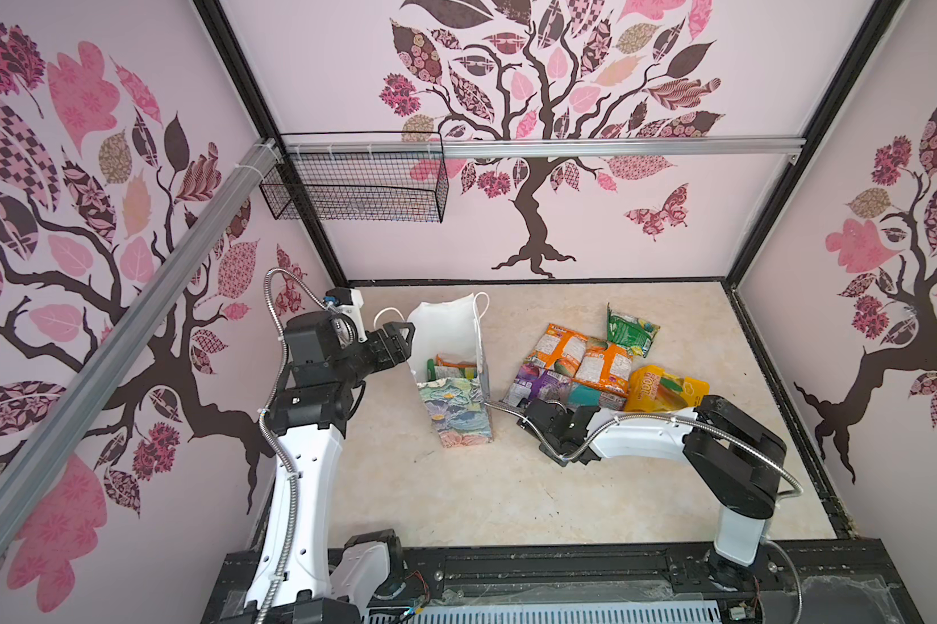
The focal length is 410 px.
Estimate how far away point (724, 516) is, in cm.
57.7
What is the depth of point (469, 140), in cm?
94.5
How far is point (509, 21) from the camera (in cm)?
76.4
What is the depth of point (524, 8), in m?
0.753
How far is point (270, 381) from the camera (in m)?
0.535
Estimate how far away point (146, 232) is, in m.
0.617
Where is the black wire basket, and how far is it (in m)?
(412, 189), 0.830 m
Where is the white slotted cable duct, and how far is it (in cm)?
(698, 614), 72.1 cm
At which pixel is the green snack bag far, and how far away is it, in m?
(637, 335), 1.057 m
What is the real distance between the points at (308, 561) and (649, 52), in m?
0.982
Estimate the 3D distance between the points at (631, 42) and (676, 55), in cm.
9.9
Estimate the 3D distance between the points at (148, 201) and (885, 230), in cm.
124.9
